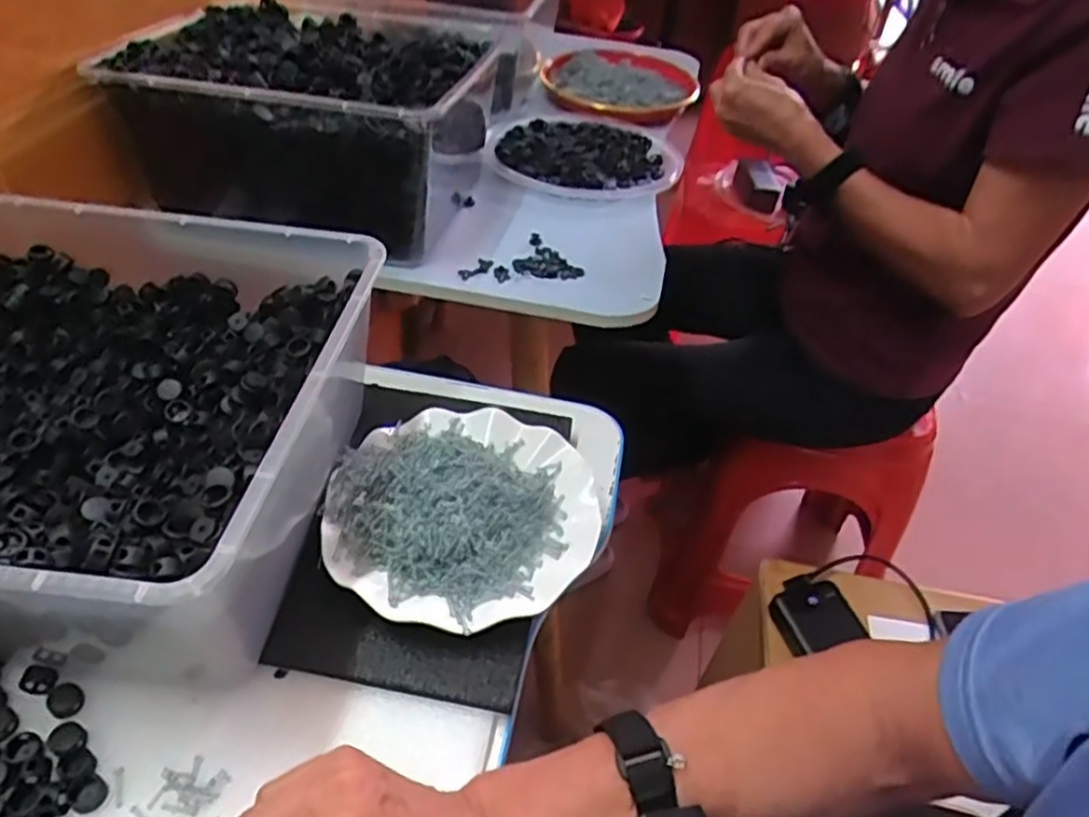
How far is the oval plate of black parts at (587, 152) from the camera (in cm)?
87.5
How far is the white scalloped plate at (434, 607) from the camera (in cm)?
50.7
